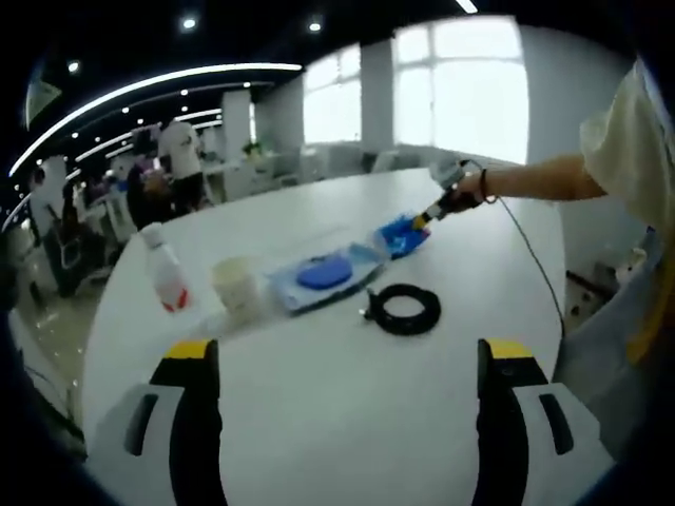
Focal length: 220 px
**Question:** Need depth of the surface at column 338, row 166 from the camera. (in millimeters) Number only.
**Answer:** 2471

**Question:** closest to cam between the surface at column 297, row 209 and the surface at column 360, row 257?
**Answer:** surface at column 360, row 257

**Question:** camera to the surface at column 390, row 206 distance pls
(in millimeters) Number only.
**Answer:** 771

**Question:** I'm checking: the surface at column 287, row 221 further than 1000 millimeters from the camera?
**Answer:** No

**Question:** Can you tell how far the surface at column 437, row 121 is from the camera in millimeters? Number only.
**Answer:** 2139

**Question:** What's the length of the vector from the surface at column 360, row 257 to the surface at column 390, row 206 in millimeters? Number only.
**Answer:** 390

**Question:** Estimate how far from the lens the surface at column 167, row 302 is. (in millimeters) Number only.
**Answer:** 212

